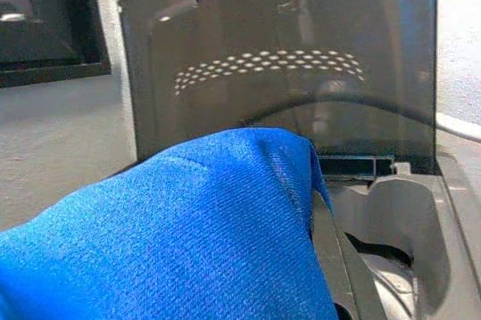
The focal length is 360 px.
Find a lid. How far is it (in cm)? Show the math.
Location: (261, 59)
Edges: (125, 49), (433, 52)
Apparent size = √((433 - 125)² + (52 - 49)²) = 308 px
Actual size ≈ 40.5 cm
Depth = focal length · actual size / apparent size = 360 · 40.5 / 308 = 47.3 cm
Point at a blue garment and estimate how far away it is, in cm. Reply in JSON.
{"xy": [179, 258], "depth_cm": 6.2}
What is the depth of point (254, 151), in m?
0.083
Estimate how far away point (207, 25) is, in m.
0.482
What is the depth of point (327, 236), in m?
0.081
